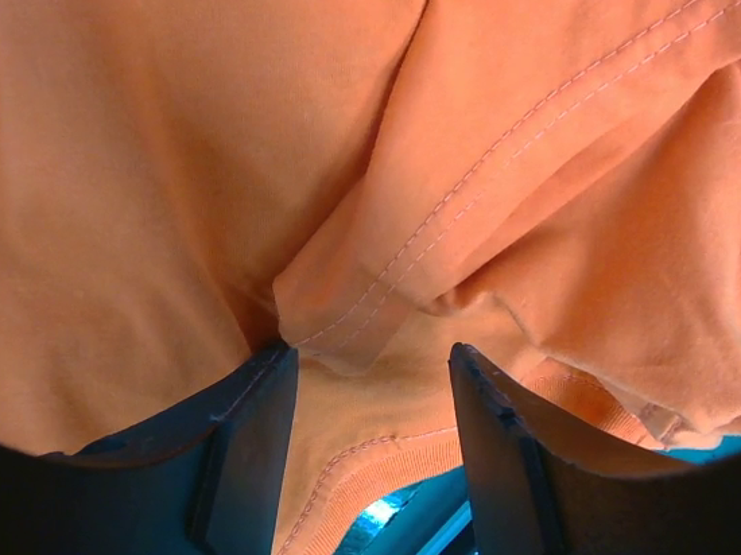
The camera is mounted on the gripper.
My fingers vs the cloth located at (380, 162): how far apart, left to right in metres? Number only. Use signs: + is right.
+0.002

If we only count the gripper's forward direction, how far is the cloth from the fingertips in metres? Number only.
0.018

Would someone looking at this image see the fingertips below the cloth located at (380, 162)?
yes

